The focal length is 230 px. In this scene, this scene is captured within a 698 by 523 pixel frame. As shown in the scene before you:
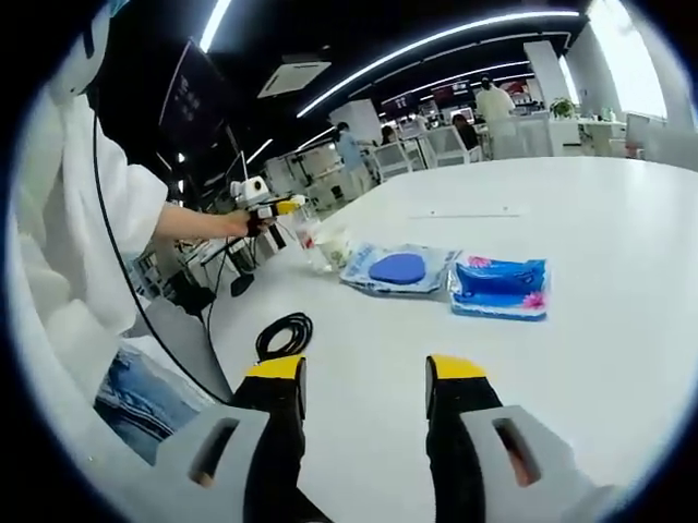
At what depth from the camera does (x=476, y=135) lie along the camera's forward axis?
2369mm

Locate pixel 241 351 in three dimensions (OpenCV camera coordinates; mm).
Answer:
(-223, 181, 359)

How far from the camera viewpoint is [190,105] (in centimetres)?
51.9

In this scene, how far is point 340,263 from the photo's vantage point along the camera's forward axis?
0.463 metres

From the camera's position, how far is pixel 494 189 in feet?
1.860

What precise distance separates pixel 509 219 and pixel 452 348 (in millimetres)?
325

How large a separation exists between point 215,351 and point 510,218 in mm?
684

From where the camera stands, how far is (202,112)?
21.21 inches

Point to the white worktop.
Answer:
(611, 251)

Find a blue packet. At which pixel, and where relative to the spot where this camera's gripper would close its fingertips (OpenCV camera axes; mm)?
(498, 288), offset (166, -12, 128)

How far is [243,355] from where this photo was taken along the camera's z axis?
0.345 metres

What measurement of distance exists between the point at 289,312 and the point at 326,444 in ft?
0.936

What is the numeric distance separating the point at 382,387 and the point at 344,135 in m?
3.866

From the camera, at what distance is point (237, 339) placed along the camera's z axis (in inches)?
15.68

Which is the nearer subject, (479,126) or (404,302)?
(404,302)

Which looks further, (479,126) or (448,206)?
(479,126)

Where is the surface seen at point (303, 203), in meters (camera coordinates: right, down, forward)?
(-0.121, -0.109, 0.469)

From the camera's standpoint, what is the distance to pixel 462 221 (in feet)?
1.563

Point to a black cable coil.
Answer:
(283, 332)

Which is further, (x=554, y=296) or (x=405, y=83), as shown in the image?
(x=405, y=83)
